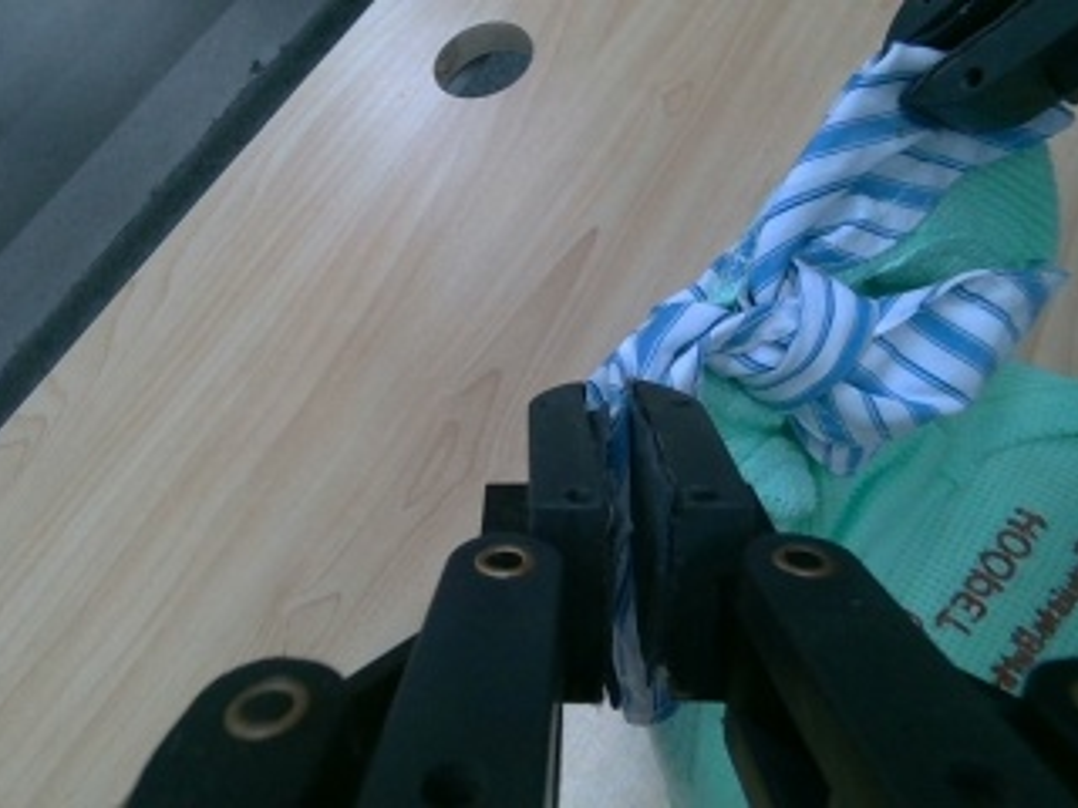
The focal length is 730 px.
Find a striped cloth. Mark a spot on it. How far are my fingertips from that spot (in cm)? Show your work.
Where the fingertips would meet: pixel (598, 446), depth: about 11.2 cm
Striped cloth: pixel (857, 361), depth: about 10.7 cm
Ahead = object depth - fingertip depth = 10.7 - 11.2 = -0.5 cm
Right of the fingertips: about 3.8 cm
Down from the fingertips: about -1.3 cm
Total distance = sqrt(ahead^2 + right^2 + down^2) = sqrt((-0.5)^2 + 3.8^2 + (-1.3)^2) = 4.0 cm
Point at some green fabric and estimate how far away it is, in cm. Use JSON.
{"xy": [1039, 520], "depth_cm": 20.5}
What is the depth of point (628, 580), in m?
0.092
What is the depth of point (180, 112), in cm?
114.6
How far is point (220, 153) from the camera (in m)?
1.087
